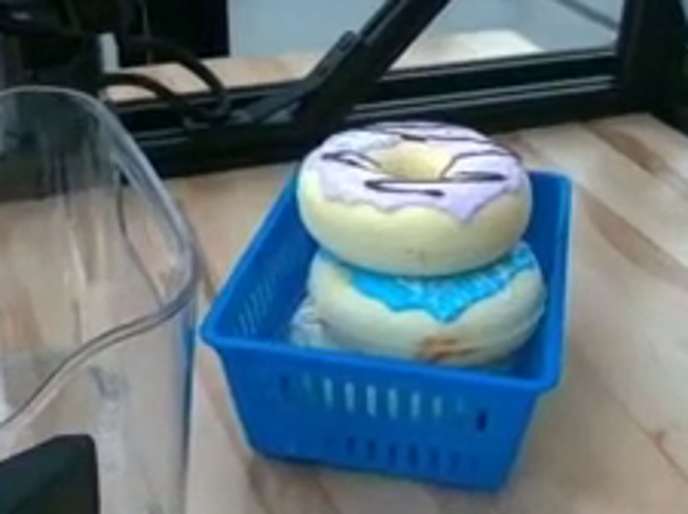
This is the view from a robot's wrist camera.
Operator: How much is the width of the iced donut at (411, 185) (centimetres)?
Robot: 7.8 centimetres
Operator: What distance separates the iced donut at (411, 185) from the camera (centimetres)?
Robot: 33.0 centimetres
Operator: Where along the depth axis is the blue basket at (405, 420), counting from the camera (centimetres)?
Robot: 31.8 centimetres
